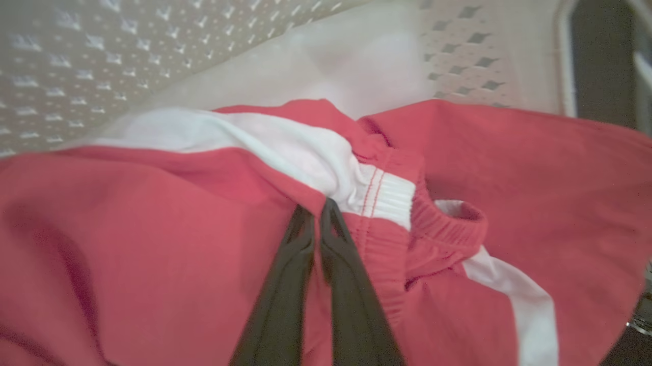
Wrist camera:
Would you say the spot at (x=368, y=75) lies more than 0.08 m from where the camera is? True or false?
True
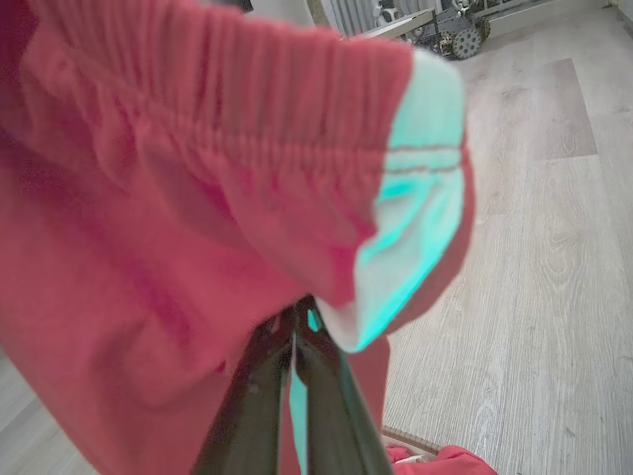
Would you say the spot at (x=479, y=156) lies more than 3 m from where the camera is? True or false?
False
